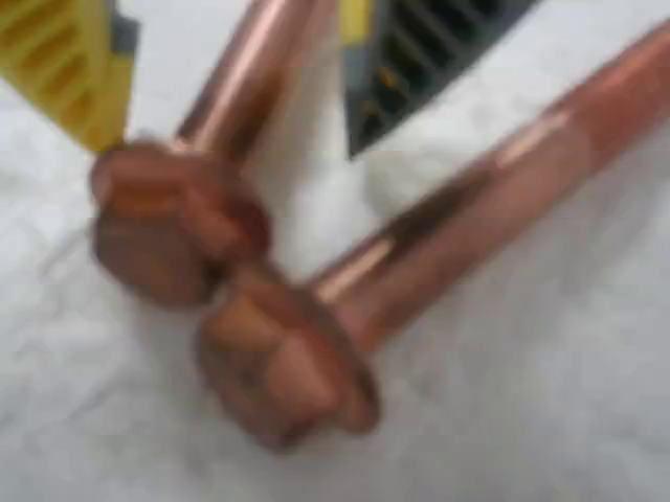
- Give the depth of the spot at (x=388, y=441) relative to the camera.
- The depth is 6.3 in.
- closest to cam between the spot at (x=151, y=187) and the spot at (x=563, y=400)?
- That's the spot at (x=151, y=187).
- In this picture, how far from the camera is the spot at (x=409, y=409)?
- 6.1 in from the camera.
- Camera-to-spot at (x=82, y=462) range?
- About 6.0 in from the camera.
- Tell me how far into the scene the spot at (x=598, y=388) sits, measured from the camera.
- About 6.3 in from the camera.
- What is the Euclidean distance between the spot at (x=563, y=400) and the spot at (x=388, y=441)?
- Looks like 2.4 in.
- If you stretched a string from the spot at (x=151, y=187) straight to the spot at (x=598, y=388), how long would it be?
- About 6.0 in.
- how far away is the spot at (x=527, y=421) from the camera in this shot
- About 6.4 in from the camera.
